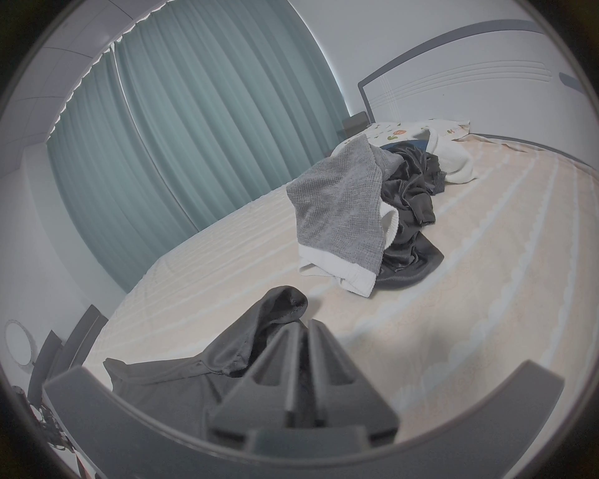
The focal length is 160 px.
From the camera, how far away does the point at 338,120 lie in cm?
123.3

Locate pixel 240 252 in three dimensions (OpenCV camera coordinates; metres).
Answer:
(-0.155, 0.034, 0.415)

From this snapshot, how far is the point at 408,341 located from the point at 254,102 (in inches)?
61.25

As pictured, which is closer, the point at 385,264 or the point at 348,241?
the point at 385,264

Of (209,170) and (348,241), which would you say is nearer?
(348,241)

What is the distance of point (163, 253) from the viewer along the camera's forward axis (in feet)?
4.571

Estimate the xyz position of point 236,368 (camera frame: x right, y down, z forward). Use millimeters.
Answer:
(-60, 124, 125)

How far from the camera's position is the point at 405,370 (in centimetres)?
9.3

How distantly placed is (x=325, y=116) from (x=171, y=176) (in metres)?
1.443

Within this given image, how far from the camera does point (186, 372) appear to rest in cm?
14.8

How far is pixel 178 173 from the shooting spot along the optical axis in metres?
1.128

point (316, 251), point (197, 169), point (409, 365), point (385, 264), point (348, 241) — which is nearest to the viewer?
point (409, 365)

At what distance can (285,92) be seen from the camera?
102.9cm

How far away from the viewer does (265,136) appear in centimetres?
116.2

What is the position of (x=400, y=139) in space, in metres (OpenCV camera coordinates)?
(0.355, -0.350, 0.450)

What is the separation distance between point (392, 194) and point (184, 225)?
1.647 m

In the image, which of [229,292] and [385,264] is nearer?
[385,264]

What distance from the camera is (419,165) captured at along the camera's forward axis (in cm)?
23.5

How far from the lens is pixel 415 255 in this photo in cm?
16.4

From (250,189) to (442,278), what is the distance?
140.7cm

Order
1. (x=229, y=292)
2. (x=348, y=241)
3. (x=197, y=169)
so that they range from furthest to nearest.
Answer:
(x=197, y=169), (x=229, y=292), (x=348, y=241)

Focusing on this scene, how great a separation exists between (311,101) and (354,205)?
4.764 feet

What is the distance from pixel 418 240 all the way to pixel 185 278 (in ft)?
1.964
